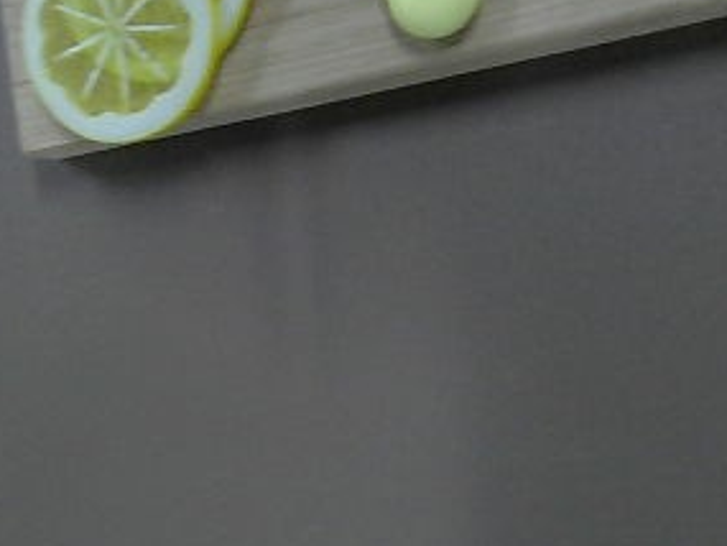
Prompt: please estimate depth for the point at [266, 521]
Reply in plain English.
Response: It's 31.9 cm away.

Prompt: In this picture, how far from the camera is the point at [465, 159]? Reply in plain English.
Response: It's 29.9 cm away.

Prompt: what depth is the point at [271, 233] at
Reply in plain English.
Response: 31.7 cm or so.

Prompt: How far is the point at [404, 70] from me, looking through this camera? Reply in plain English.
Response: Approximately 28.8 cm.

